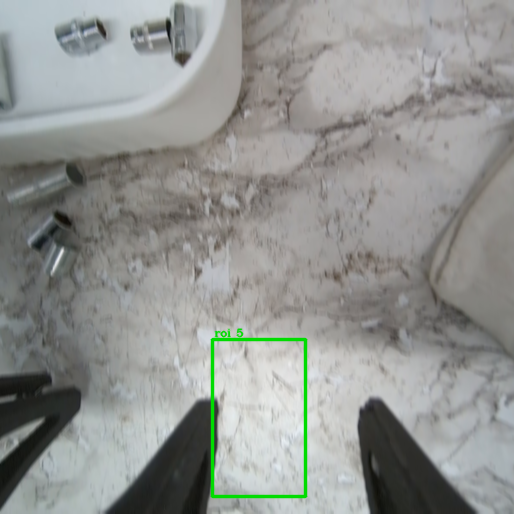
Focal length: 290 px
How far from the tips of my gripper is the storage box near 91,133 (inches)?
5.9in.
